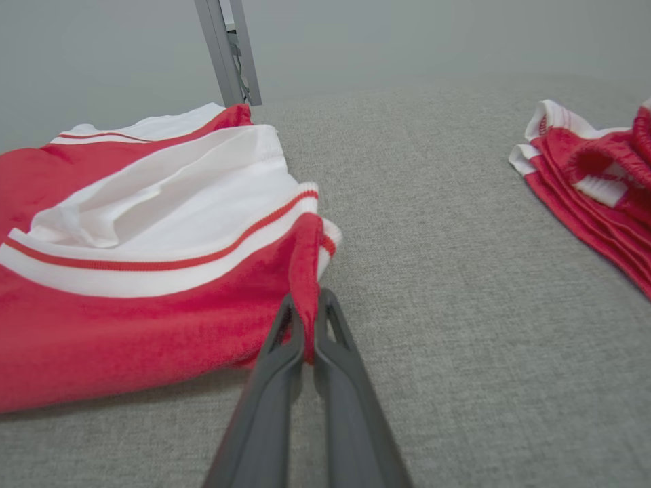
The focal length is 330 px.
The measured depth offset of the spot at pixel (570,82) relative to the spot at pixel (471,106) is 5.1 cm.
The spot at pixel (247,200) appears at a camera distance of 16.4 cm.
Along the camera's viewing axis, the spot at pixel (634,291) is 13.4 cm out.
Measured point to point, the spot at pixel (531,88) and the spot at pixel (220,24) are 47.0 cm apart.
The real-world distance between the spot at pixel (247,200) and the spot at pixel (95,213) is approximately 7.4 cm.
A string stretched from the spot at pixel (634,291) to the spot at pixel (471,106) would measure 19.3 cm.
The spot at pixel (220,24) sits 54.5 cm from the camera.
